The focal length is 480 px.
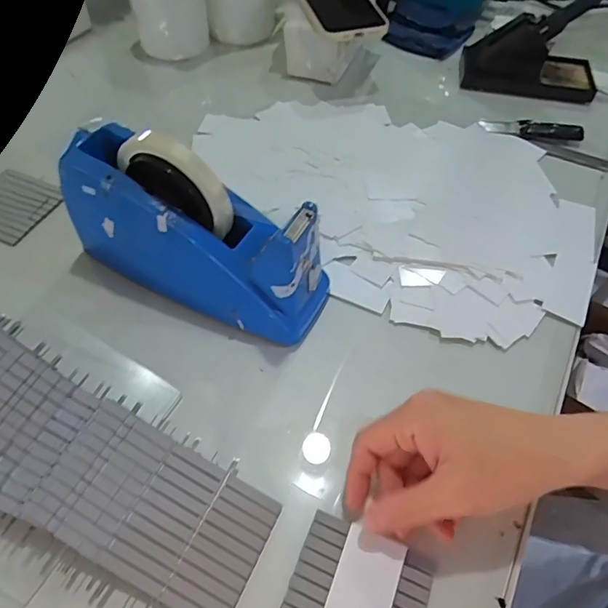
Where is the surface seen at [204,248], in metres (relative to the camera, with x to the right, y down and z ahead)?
(-0.072, -0.040, 0.346)

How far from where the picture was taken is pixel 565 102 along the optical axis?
1.908 feet

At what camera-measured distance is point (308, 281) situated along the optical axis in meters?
0.362

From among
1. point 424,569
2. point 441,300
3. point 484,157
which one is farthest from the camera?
point 484,157

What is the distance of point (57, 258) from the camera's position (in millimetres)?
424

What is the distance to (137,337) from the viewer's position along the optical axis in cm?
37.5

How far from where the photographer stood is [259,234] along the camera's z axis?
36.1 cm

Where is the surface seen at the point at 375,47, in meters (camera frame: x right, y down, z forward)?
(0.096, -0.344, 0.644)

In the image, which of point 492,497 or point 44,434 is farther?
point 44,434

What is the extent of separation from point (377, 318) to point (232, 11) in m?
0.460

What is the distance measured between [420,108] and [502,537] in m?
0.474

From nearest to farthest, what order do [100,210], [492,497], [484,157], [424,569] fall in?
[492,497]
[424,569]
[100,210]
[484,157]

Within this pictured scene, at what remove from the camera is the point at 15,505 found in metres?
0.278

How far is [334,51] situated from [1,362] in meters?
0.470

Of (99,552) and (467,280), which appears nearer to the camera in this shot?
(99,552)

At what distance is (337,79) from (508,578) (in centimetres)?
55.0

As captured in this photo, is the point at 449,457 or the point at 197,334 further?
the point at 197,334

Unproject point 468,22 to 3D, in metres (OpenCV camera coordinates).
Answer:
(0.229, -0.391, 0.668)

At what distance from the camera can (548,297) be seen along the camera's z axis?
16.23 inches

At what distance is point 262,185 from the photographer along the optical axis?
19.37 inches

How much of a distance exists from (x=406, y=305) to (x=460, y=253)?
7.6 centimetres

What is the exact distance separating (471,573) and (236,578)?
0.142 m

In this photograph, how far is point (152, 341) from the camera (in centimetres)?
37.3
